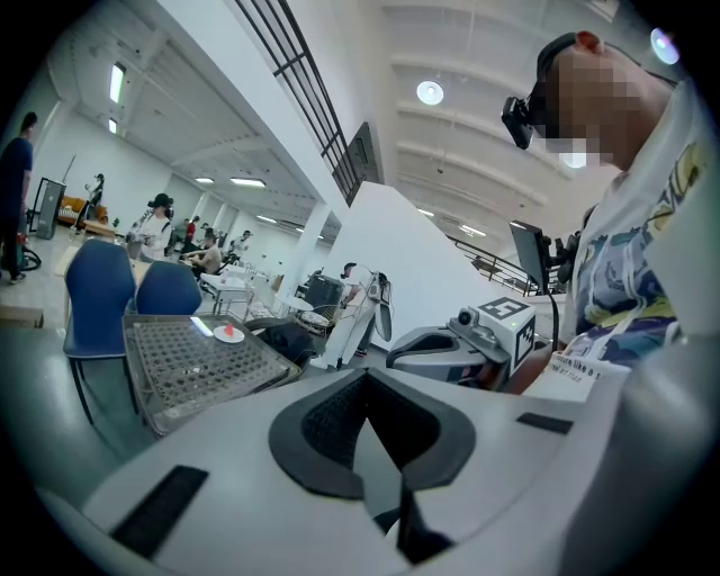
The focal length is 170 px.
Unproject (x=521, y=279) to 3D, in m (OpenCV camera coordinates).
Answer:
(5.699, -0.201, 4.815)

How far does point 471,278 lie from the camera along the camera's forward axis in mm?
3264

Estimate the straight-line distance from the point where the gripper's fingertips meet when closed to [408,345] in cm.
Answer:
9.6

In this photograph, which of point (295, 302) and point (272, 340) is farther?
point (295, 302)

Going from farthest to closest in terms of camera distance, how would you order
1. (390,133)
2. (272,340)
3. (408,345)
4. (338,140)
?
(390,133), (338,140), (272,340), (408,345)

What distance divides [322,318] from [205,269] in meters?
2.572

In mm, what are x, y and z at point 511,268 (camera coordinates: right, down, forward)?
(5271, -600, 4912)

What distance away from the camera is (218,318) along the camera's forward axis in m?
0.800

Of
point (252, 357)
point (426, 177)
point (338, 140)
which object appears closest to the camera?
point (252, 357)

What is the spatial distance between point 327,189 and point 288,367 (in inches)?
120.16

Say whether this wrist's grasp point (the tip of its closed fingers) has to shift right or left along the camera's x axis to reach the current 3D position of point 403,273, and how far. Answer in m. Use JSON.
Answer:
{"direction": "right", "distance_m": 0.841}

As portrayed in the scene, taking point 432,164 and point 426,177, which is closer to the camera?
point 432,164

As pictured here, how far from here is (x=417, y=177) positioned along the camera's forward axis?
5.834 meters

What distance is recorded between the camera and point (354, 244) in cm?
377.0

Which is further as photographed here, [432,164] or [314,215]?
[432,164]

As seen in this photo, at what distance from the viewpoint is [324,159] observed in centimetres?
261.5

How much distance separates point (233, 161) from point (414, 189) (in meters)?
6.391

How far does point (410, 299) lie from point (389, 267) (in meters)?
0.809

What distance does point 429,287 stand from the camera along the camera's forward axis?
340.0 centimetres

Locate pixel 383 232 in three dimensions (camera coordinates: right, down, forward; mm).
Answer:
(449, -1182, 3688)

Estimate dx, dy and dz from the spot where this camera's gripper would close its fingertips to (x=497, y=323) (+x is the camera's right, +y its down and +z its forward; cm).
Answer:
(15.6, -0.7, 6.3)

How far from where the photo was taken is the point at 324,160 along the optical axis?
2.632 meters

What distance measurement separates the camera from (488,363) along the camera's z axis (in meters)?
0.152

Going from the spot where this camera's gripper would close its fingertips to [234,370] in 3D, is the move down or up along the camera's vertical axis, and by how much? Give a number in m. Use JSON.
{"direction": "down", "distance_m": 0.281}

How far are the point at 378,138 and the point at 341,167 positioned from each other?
5.585 feet

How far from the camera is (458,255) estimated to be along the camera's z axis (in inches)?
131.65

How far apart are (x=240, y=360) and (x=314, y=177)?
8.974 ft
